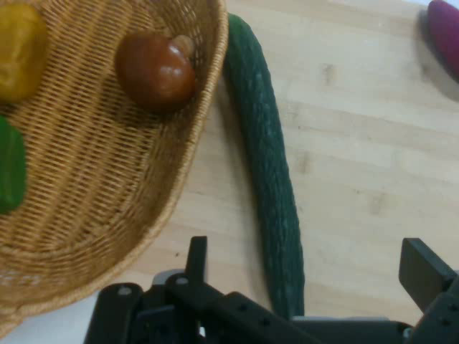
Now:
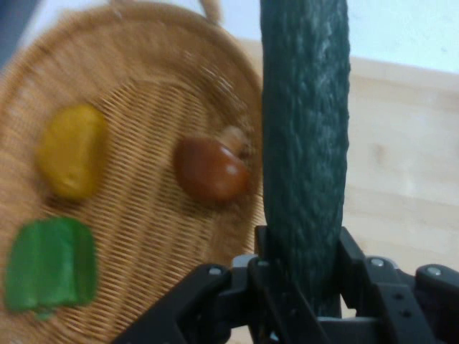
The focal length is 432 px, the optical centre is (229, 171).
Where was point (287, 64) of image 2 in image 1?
out of view
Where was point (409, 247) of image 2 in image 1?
[354, 162]
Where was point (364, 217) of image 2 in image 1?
[311, 133]
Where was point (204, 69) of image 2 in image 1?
out of view
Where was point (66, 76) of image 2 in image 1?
out of view
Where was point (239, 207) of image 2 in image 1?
[183, 114]
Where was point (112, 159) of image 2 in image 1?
[51, 67]
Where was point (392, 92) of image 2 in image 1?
[343, 15]
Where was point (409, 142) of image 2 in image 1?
[357, 63]
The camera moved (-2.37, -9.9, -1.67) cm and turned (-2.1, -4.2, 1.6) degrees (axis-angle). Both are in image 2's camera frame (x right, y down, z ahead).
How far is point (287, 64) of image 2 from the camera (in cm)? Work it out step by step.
In image 1: out of view, so can't triangulate
Estimated depth ~ 14.1 cm
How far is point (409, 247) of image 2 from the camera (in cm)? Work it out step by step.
In image 1: (354, 162)
Lens distortion: small
Corrected for the turn = (354, 162) rotated by (2.1, 4.2, -1.6) degrees = (389, 142)
Shift in y = 142 - 247 = -105 px
Pixels from centre = 142 - 171 = -29 px
Depth = (focal length * move down - pixels from centre * move ahead) / shift = (432 * (-9.9) - (-29) * (-1.67)) / (-105) = (-4276.8 - 48.43) / (-105) = -4325.23 / (-105) = 41.2 cm
